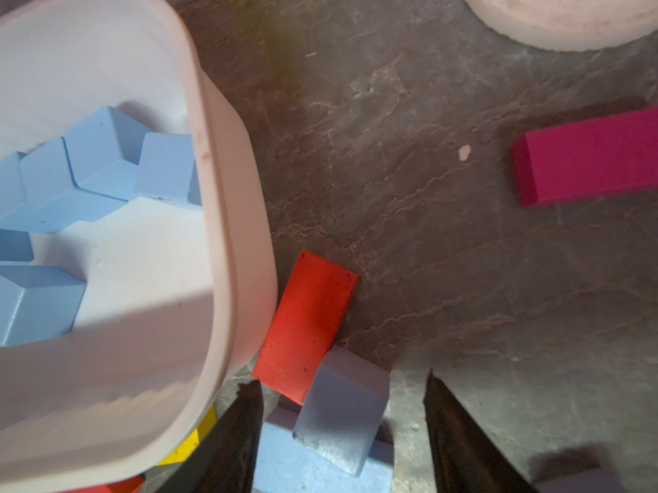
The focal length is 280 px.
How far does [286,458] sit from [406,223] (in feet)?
0.377

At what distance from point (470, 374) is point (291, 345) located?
82 mm

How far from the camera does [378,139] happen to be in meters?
0.141

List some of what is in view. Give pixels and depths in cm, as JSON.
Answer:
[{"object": "small blue block", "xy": [344, 401], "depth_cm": 10.8}, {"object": "red block", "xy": [305, 323], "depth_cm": 12.8}, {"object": "flat blue block", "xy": [292, 473], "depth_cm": 12.6}]

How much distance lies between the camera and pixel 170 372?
0.512 feet

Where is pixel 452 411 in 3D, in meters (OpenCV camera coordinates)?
(0.035, 0.043, 0.077)

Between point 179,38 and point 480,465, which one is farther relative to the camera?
point 179,38

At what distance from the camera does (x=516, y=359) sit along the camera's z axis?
0.393 ft

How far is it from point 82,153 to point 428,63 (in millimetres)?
180

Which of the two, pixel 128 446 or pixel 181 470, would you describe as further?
pixel 128 446

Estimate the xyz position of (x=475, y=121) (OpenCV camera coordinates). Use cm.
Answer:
(7.2, -5.7, 13.1)

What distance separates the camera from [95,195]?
15.2 cm

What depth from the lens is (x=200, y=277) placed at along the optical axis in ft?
0.511

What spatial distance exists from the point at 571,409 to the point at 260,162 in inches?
7.17

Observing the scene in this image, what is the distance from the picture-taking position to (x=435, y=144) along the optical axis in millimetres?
135

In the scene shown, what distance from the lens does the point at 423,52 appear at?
0.139 m

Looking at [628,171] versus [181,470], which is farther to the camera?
[628,171]

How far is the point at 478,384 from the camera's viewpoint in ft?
0.402
